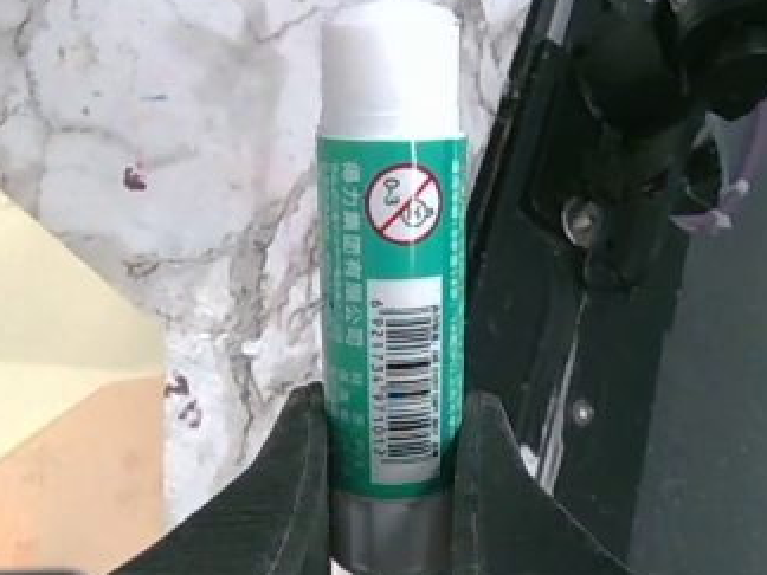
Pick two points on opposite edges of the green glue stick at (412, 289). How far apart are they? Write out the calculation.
Physical size ≈ 1.8 cm
Edge pixels: (323, 289), (462, 289)
Size in the image = 462 - 323 = 139 px
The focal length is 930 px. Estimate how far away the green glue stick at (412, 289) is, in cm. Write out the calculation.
Distance from the camera = focal length * physical size / size in the image = 930 * 1.8 / 139 = 12.0 cm
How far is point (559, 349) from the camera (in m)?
0.454
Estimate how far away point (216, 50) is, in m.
0.381
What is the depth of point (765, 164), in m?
0.605
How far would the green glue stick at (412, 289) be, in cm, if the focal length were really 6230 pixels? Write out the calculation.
Distance from the camera = focal length * physical size / size in the image = 6230 * 1.8 / 139 = 80.7 cm
